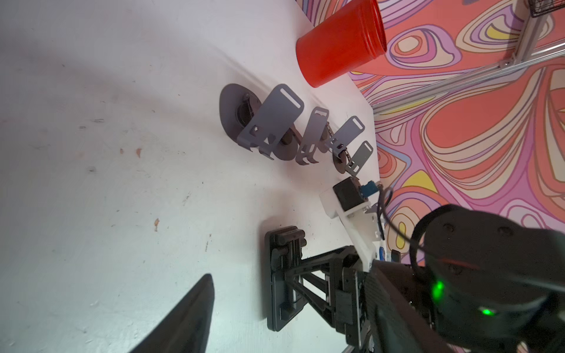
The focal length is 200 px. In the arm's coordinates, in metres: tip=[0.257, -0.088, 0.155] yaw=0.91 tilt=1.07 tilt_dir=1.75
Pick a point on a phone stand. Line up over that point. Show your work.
Phone stand: at (284, 275)
Going straight down, the gripper lands at: (165, 257)
Offset right in the image ≈ 0.137 m
Offset up in the image ≈ -0.033 m
Image right, in the arm's axes = (cos(yaw), sin(yaw)) = (cos(0.91), sin(0.91)) = (0.614, 0.790)
Image up, in the arm's axes = (-sin(yaw), cos(yaw)) = (-0.790, 0.614)
Move = offset right × image right + offset up × image up = 0.137 × (0.614, 0.790) + (-0.033) × (-0.790, 0.614) = (0.110, 0.088) m
Goal = tip + move = (0.257, -0.088) + (0.110, 0.088) = (0.367, 0.000) m
Distance to move = √(0.110² + 0.088²) = 0.141 m
Lined up to begin with (within 0.02 m)? 0.141 ≥ 0.02, so no
